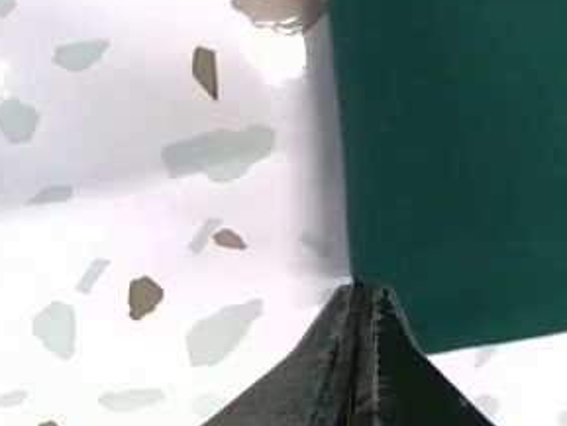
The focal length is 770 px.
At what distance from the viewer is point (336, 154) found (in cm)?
19.1

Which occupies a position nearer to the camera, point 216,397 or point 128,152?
point 128,152

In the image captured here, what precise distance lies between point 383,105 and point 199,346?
81mm

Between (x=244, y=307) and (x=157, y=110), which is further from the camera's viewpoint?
(x=244, y=307)

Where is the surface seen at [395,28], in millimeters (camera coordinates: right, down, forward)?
(26, -44, 177)

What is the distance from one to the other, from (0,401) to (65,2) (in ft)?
0.337

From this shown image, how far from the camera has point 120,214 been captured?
7.36 inches

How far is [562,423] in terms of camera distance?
0.261 metres

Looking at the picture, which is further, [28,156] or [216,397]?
[216,397]

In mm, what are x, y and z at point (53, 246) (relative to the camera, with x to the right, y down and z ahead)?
(-52, 7, 188)

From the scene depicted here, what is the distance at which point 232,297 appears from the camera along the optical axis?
0.205 metres

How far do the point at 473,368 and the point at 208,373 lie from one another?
0.083m

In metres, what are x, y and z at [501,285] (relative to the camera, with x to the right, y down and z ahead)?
(0.064, 0.021, 0.219)

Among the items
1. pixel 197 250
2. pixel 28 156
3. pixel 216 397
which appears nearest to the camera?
pixel 28 156

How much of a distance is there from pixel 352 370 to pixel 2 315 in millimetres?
119

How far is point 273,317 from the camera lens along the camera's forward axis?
0.211 meters

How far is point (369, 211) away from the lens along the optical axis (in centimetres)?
19.6

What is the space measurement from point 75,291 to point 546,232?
0.126 meters

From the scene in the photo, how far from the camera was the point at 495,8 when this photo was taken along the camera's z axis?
0.179 meters

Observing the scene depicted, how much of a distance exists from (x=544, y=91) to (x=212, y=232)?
9.2cm

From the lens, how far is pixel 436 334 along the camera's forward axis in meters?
0.220

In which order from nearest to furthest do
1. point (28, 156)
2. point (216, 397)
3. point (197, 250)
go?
point (28, 156)
point (197, 250)
point (216, 397)

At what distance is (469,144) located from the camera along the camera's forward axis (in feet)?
0.640
